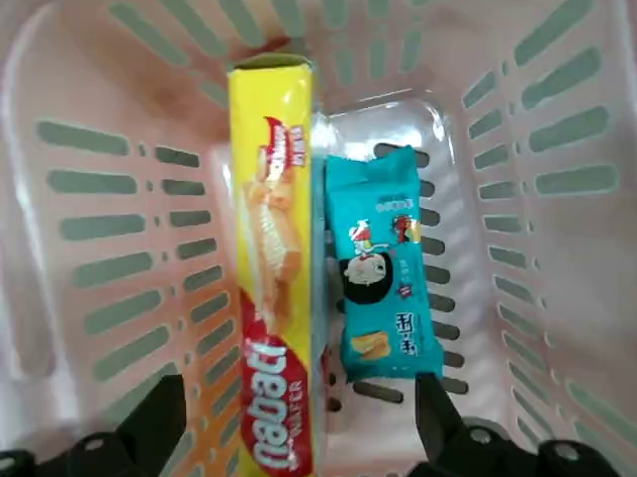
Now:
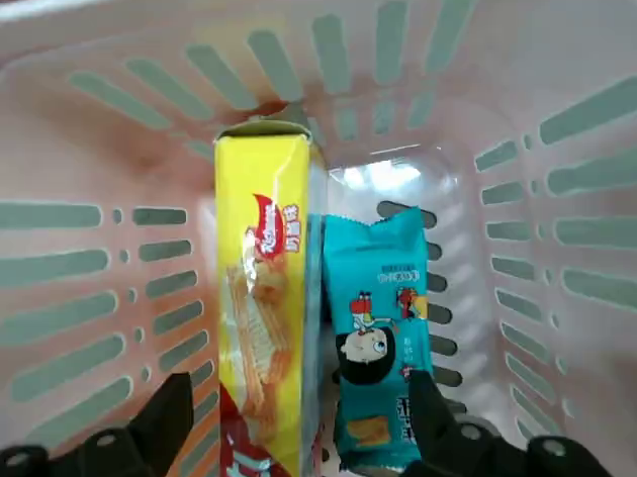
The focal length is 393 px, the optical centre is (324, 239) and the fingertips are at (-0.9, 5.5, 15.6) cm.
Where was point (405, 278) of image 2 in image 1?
[400, 207]
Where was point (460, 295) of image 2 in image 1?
[452, 228]
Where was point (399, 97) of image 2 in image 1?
[393, 35]
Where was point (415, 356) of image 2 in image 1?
[410, 276]
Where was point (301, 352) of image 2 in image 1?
[309, 254]
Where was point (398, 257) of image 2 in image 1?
[394, 188]
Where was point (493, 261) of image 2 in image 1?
[481, 191]
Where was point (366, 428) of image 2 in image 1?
[369, 343]
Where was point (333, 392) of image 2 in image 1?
[338, 320]
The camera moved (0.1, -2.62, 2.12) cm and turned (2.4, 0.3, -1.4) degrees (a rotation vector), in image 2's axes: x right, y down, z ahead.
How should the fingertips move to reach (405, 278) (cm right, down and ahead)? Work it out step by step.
Match in image 1: (400, 207)
Lens distortion: small
Corrected for the turn = (400, 207) rotated by (-2.4, -0.3, 1.4) degrees = (398, 225)
Parallax in y = 225 − 278 = -53 px
Pixels from centre = 225 − 239 = -14 px
Depth = (focal length × move down − pixels from centre × move ahead) / parallax = (393 × (-2.62) − (-14) × 2.12) / (-53) = (-1029.66 − (-29.68)) / (-53) = -999.98 / (-53) = 18.9 cm
Right of the camera = (x − centre x) × depth / focal length = (405 − 324) × 18.9 / 393 = 3.9 cm
Down from the camera = (y − centre y) × depth / focal length = (278 − 239) × 18.9 / 393 = 1.9 cm
From the fingertips = (right, down, depth) − fingertips = (3.9, 1.9, 18.9) − (-0.9, 5.5, 15.6) = (4.8, -3.6, 3.3) cm
Between the fingers? no
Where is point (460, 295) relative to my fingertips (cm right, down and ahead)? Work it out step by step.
Match in image 1: (452, 228)
Lens distortion: small
Corrected for the turn = (452, 228) rotated by (-2.4, -0.3, 1.4) degrees = (450, 248)
Parallax in y = 248 − 295 = -47 px
Pixels from centre = 248 − 239 = 9 px
Depth = (focal length × move down − pixels from centre × move ahead) / parallax = (393 × (-2.62) − 9 × 2.12) / (-47) = (-1029.66 − 19.08) / (-47) = -1048.74 / (-47) = 22.3 cm
Right of the camera = (x − centre x) × depth / focal length = (460 − 324) × 22.3 / 393 = 7.7 cm
Down from the camera = (y − centre y) × depth / focal length = (295 − 239) × 22.3 / 393 = 3.2 cm
From the fingertips = (right, down, depth) − fingertips = (7.7, 3.2, 22.3) − (-0.9, 5.5, 15.6) = (8.6, -2.3, 6.7) cm
Between the fingers? no
